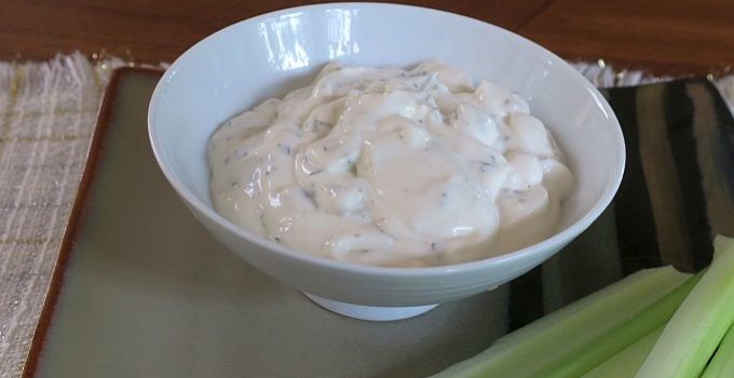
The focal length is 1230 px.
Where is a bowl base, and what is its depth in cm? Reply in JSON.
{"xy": [370, 310], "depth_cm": 32.3}
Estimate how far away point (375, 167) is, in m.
0.315
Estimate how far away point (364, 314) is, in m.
0.326
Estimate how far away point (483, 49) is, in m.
0.374
